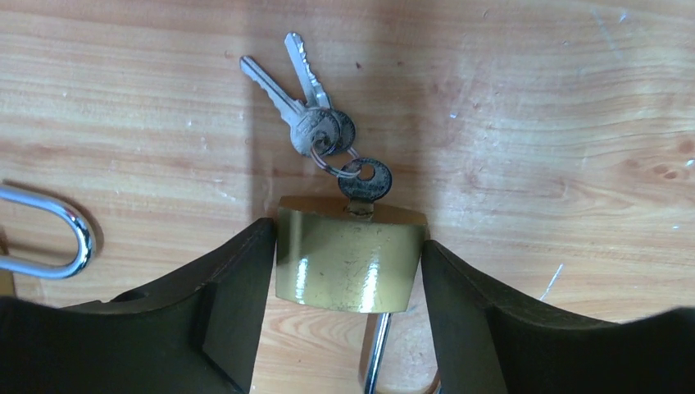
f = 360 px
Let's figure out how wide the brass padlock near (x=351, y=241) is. 54 millimeters
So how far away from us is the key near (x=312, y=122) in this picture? 127 millimeters
